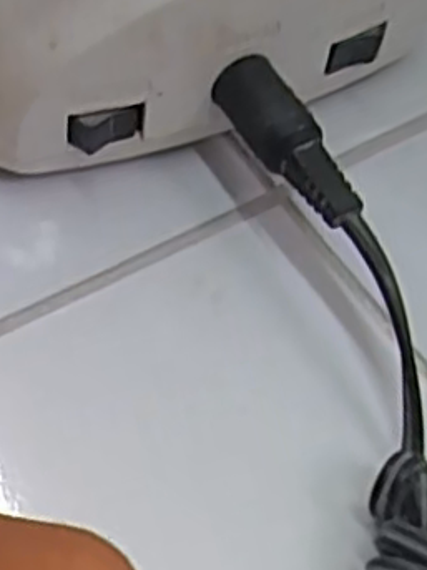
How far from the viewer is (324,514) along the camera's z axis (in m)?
0.209

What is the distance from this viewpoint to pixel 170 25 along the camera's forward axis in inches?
8.29

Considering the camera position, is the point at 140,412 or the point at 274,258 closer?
the point at 140,412

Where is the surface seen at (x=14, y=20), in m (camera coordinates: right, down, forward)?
(-0.043, -0.057, 0.201)

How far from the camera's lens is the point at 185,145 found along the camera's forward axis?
248mm

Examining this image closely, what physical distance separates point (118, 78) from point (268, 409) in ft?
0.269

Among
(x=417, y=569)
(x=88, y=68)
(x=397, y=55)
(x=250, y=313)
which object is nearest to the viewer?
(x=417, y=569)

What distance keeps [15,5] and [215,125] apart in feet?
0.211

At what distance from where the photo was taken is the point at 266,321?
23.3 cm

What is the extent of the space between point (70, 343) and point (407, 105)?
0.386ft

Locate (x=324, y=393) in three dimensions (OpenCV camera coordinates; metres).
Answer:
(0.025, 0.024, 0.225)

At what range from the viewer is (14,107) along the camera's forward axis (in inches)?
8.43

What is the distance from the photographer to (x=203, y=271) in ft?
0.772

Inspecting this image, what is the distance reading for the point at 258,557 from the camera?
8.08 inches

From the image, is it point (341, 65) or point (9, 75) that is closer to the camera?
point (9, 75)

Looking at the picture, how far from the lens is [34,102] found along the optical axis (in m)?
0.213

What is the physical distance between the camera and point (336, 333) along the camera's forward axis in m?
0.235

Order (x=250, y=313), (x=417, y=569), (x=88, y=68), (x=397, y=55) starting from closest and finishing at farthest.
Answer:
(x=417, y=569) → (x=88, y=68) → (x=250, y=313) → (x=397, y=55)

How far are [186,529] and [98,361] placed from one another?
4.2cm

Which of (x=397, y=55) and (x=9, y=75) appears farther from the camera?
(x=397, y=55)

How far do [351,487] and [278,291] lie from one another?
0.163ft

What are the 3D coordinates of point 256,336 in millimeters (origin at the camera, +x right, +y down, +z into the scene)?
(10, 12, 230)
